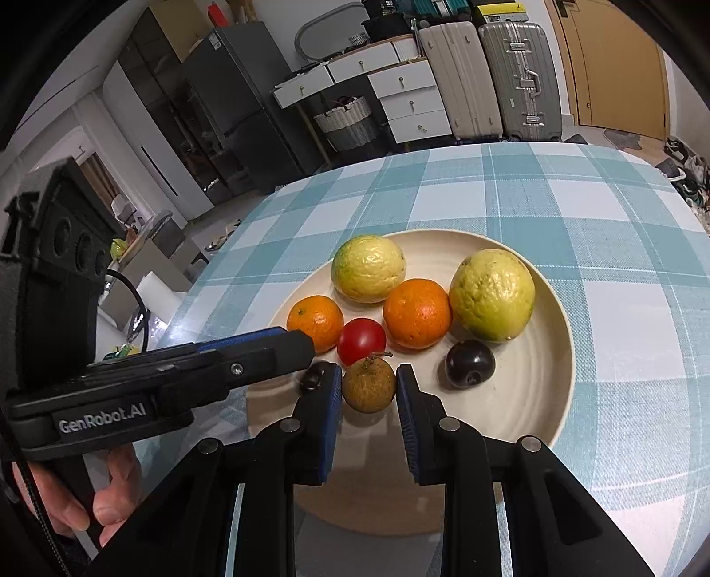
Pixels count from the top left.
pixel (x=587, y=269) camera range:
15.4 centimetres
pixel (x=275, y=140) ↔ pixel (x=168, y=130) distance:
145.5 centimetres
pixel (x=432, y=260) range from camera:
20.5 centimetres
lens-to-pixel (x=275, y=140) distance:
161.2 centimetres
